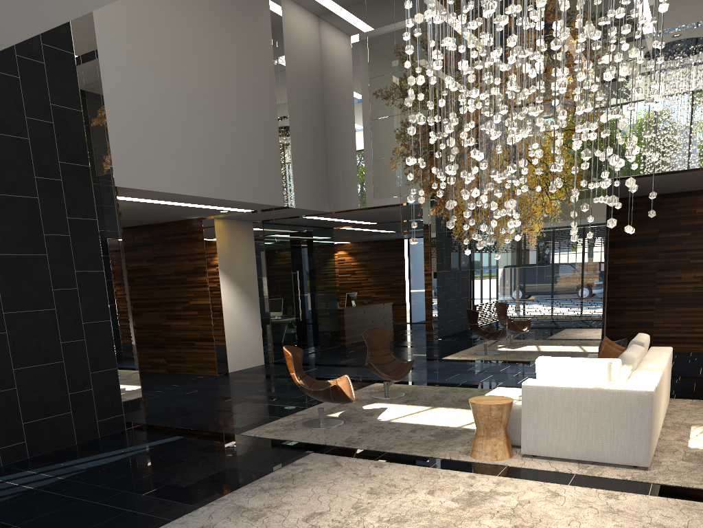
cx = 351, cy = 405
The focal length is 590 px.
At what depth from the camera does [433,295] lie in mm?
9929

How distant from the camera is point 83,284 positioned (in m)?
6.52

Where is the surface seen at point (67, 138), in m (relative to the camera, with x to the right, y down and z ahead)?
(-3.00, -2.82, 6.25)

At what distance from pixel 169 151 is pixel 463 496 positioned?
19.0 feet

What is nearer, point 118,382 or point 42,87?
point 42,87

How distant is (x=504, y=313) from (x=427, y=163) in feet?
8.41

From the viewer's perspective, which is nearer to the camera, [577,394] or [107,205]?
[577,394]

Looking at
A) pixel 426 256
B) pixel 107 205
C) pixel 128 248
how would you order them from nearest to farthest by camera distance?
pixel 107 205
pixel 426 256
pixel 128 248

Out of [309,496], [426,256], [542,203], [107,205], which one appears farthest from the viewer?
[426,256]

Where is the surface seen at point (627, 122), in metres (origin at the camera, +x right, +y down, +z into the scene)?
(3.73, -3.83, 8.00)

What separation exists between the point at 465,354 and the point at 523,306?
4.03ft

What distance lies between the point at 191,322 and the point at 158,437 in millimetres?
4800

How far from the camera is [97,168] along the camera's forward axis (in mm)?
6567

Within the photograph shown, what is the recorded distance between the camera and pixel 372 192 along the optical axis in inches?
398

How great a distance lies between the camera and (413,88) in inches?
333

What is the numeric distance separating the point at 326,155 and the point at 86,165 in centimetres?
496

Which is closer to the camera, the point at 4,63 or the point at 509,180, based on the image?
the point at 509,180

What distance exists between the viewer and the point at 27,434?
20.0 feet

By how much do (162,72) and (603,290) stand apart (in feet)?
21.5

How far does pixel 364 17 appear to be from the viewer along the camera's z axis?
9535mm

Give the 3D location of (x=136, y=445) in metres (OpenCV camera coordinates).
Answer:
(-2.32, 0.42, 6.39)

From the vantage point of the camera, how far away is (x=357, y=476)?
4.98 m

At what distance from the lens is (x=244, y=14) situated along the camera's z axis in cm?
840
